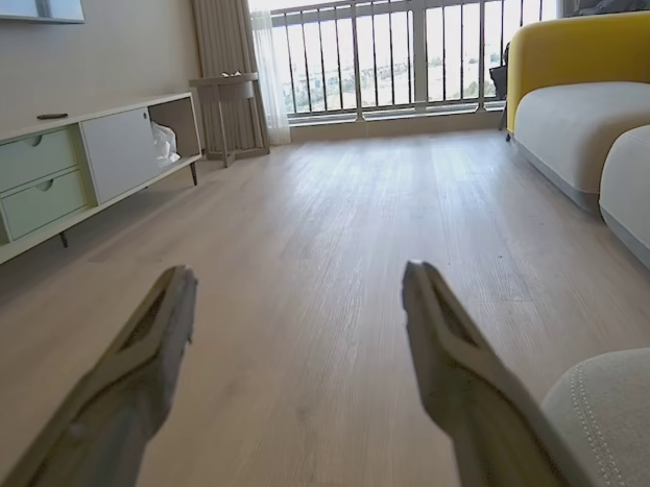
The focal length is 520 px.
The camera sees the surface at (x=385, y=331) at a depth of 47.3 in.
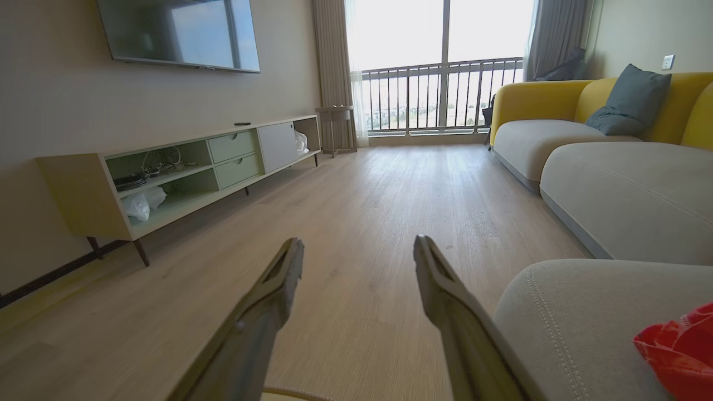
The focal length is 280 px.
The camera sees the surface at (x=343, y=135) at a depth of 131.0 in.
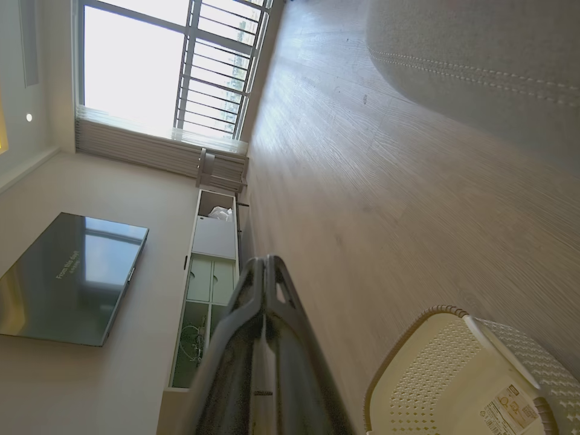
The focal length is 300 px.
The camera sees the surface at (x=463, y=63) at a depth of 10.6 in.
